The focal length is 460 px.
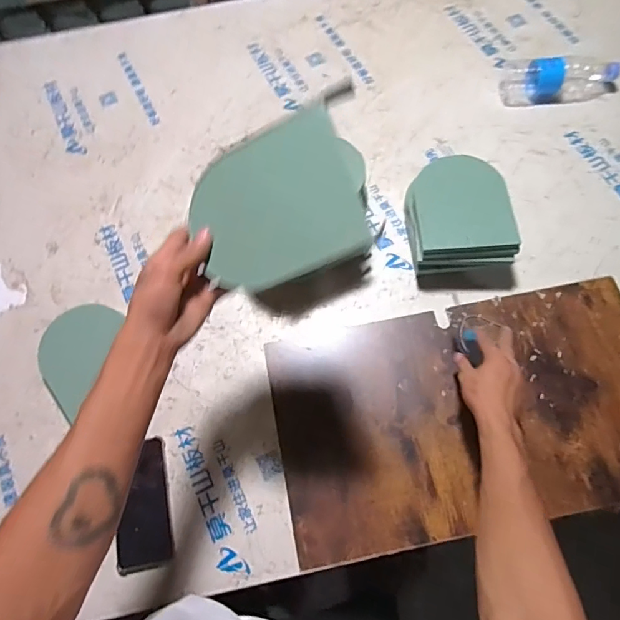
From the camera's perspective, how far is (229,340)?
0.75 metres

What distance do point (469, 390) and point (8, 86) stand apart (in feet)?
3.50

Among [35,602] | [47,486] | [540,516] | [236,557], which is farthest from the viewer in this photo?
[236,557]

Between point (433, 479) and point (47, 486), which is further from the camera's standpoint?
point (433, 479)

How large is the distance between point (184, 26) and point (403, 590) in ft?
5.13

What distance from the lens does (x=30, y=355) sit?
29.03 inches

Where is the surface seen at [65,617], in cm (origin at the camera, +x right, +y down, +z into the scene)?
(-19.6, 24.6, 37.1)

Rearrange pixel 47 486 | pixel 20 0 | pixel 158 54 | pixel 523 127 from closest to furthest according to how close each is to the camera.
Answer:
pixel 47 486, pixel 523 127, pixel 158 54, pixel 20 0

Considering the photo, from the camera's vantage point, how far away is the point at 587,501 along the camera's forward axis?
630 millimetres

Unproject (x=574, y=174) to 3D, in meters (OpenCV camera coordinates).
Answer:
(0.479, -0.245, 0.838)

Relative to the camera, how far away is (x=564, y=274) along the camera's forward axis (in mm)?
757

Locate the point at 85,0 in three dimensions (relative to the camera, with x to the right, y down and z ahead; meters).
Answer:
(-0.770, -1.061, 1.588)

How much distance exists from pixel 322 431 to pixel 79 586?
36.8cm

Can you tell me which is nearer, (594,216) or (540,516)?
(540,516)

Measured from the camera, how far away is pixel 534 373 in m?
0.70

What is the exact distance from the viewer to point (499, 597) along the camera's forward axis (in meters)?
0.40

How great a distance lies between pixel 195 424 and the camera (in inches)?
27.52

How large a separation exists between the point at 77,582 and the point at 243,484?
0.30 m

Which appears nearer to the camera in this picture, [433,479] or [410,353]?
[433,479]

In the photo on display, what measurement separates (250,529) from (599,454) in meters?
0.50

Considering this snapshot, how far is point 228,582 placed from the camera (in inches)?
24.10

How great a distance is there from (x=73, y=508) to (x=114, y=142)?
74.8 centimetres

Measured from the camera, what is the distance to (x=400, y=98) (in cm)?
92.3
